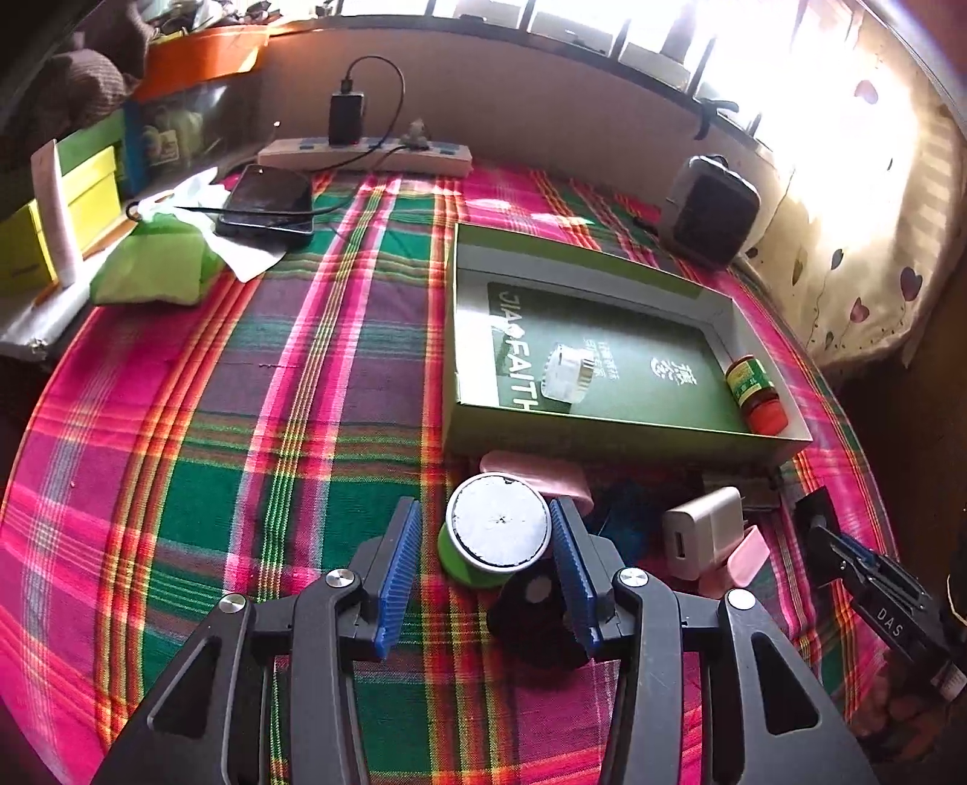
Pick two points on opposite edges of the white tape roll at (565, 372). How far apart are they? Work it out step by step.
True size ≈ 2.7 cm
Opposite edges: (561, 401), (575, 348)
Size in pixels = √((575 − 561)² + (401 − 348)²) = 55 px
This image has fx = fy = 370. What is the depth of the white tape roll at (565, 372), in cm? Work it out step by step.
Depth = focal length × true size ÷ size in pixels = 370 × 2.7 ÷ 55 = 18.2 cm
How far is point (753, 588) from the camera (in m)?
0.15
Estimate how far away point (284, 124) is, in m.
0.40
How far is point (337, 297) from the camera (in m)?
0.20
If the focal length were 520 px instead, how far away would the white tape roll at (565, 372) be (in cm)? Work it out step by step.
Depth = focal length × true size ÷ size in pixels = 520 × 2.7 ÷ 55 = 25.5 cm
